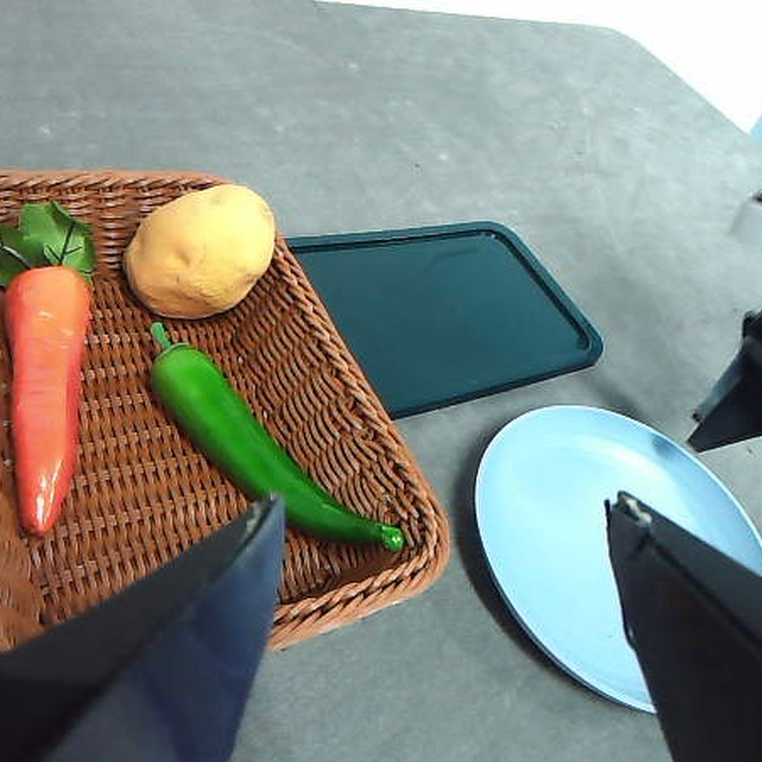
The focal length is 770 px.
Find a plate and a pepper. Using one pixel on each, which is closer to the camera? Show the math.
Plate: at (549, 470), depth ~ 49.3 cm
Pepper: at (212, 414), depth ~ 38.1 cm
Depths: 38.1 < 49.3
Closer: pepper
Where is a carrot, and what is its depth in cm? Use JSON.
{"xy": [43, 255], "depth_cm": 39.4}
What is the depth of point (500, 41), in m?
0.964
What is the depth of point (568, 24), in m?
1.104
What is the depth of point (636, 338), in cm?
63.6
